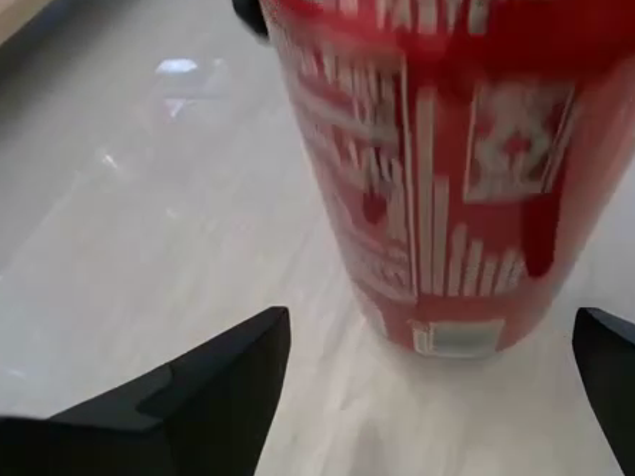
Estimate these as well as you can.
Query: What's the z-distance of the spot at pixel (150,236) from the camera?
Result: Approximately 216 mm
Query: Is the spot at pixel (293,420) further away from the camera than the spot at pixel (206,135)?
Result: No
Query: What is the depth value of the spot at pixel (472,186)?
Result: Approximately 69 mm
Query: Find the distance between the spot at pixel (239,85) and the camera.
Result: Approximately 267 mm
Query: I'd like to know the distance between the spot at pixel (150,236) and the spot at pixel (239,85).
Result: Approximately 104 mm
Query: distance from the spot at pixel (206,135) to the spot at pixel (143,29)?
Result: Approximately 143 mm
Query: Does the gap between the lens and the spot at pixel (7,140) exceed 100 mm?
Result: Yes
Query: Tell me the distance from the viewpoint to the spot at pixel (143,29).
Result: Approximately 338 mm
